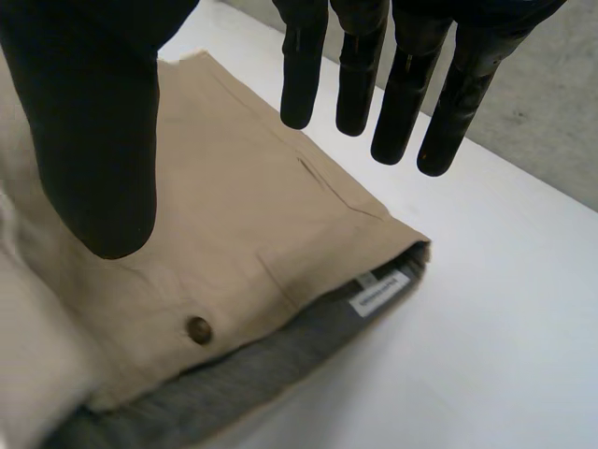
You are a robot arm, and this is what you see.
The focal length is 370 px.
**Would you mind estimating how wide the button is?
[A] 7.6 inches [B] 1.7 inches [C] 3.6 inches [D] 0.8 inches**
D

